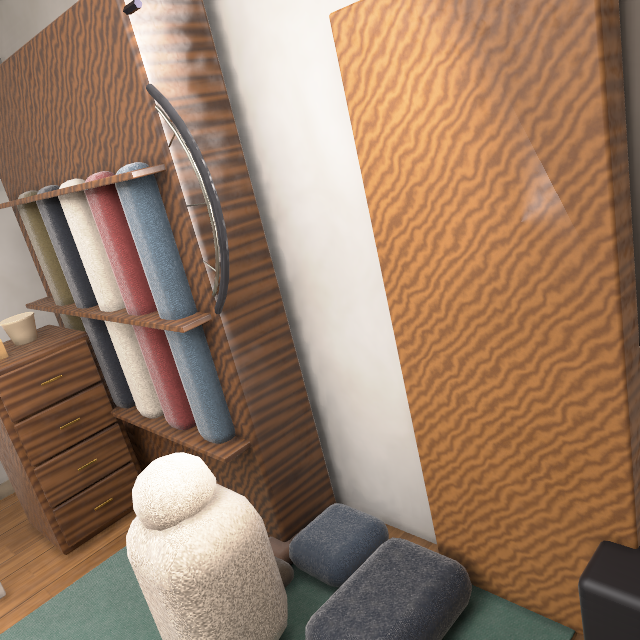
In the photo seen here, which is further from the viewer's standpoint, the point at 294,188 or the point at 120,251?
the point at 120,251

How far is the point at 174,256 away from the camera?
6.867 ft

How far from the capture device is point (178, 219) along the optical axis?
2025 mm

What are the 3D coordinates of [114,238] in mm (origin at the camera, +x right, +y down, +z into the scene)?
(-800, -317, 2241)

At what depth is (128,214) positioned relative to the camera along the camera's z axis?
2072 mm

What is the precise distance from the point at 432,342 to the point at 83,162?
5.260 feet

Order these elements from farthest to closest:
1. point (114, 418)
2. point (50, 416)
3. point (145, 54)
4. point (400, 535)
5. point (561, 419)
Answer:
1. point (114, 418)
2. point (50, 416)
3. point (400, 535)
4. point (145, 54)
5. point (561, 419)

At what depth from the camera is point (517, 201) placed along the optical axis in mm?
1408

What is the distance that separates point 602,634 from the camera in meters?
1.516

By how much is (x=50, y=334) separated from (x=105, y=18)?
5.430 ft

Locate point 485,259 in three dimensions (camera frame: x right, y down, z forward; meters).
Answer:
(0.440, -0.161, 1.531)

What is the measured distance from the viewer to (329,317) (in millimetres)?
2245

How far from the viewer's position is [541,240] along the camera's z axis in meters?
1.404

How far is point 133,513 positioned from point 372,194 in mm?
2251

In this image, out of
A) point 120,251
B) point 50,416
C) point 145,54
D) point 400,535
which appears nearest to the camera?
point 145,54

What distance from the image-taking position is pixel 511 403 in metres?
1.655

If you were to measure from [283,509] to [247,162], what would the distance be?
1418mm

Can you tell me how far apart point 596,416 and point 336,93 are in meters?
1.209

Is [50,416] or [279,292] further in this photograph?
[50,416]

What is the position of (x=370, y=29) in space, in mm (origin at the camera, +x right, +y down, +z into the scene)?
(132, -758, 1503)

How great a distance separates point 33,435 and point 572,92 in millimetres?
2566

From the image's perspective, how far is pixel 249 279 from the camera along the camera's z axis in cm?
220.1

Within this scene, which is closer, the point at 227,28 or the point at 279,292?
the point at 227,28
